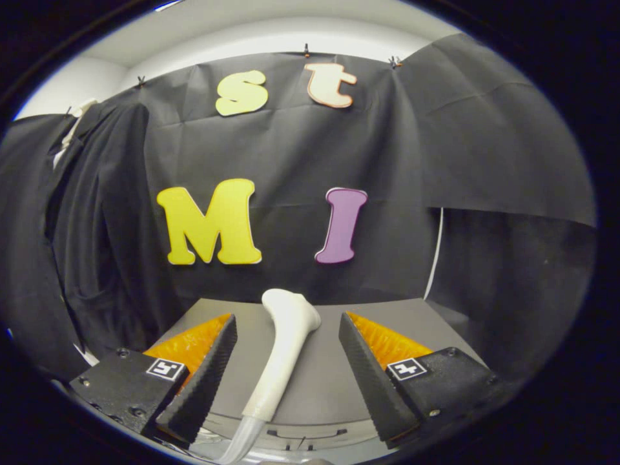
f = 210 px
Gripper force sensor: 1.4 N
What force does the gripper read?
1.4 N

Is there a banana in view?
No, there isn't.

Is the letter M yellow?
Yes, the letter M is yellow.

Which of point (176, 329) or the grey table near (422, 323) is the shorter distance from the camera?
Of point (176, 329) and the grey table near (422, 323), the shallower in depth is point (176, 329).

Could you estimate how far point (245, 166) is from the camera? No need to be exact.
The estimated depth of point (245, 166) from the camera is 61 centimeters.

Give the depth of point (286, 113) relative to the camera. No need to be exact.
Measured from the camera, point (286, 113) is 61 centimeters away.

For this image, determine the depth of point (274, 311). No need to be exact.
The camera sees point (274, 311) at a depth of 30 centimeters.

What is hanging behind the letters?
Black fabric.

